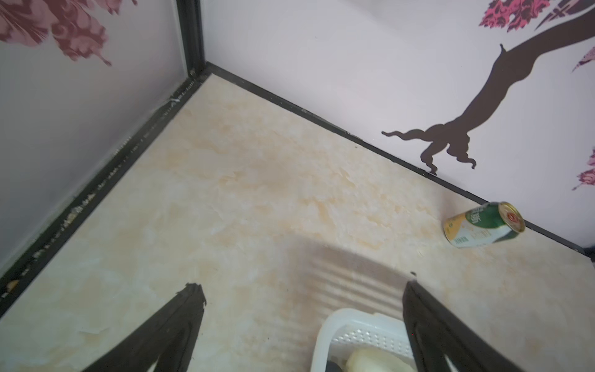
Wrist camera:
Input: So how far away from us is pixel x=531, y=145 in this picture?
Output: around 0.448 m
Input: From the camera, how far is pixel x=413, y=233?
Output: around 0.427 m
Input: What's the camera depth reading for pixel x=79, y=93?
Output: around 0.273 m
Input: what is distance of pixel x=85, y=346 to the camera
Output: around 0.223 m
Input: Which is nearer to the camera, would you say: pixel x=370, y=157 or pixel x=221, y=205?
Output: pixel x=221, y=205
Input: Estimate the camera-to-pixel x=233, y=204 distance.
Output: around 0.340 m
